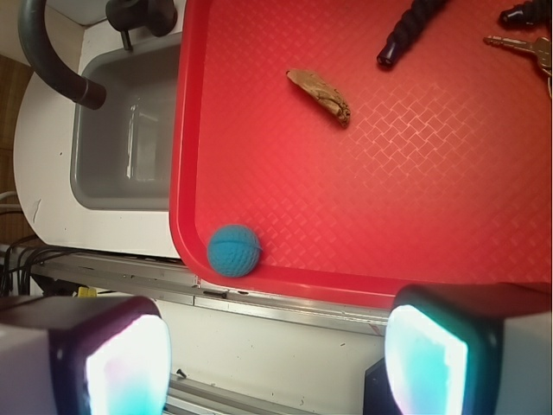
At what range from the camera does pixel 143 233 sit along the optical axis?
28.7cm

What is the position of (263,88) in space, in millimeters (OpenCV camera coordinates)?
(1, -108, 249)

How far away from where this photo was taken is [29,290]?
328mm

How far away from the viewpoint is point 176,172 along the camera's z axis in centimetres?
25.5

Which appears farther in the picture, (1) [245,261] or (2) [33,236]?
(2) [33,236]

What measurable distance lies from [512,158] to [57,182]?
459mm

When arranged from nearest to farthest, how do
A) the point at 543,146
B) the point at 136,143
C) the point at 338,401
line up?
the point at 543,146 → the point at 338,401 → the point at 136,143

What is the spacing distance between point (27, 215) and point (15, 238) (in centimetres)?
3.3

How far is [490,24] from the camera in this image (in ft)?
0.612

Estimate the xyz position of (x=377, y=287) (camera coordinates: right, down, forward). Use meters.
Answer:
(0.082, 0.054, 0.201)

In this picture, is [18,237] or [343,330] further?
[18,237]

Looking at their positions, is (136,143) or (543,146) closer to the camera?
(543,146)

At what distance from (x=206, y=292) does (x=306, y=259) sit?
0.090 metres

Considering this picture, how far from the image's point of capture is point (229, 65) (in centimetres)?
26.3

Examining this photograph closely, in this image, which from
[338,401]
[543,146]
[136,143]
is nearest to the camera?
[543,146]

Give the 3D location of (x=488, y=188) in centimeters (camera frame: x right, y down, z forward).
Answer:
(15.7, -1.6, 18.8)

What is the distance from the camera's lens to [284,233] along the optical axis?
0.776ft

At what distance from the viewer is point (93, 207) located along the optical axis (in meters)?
0.314

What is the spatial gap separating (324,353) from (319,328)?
0.068ft

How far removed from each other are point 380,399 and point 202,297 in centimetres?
15.5

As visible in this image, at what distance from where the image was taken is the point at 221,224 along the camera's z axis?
0.255 m

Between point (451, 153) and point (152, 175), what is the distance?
27.3 cm

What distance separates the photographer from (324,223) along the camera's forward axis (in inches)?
8.90
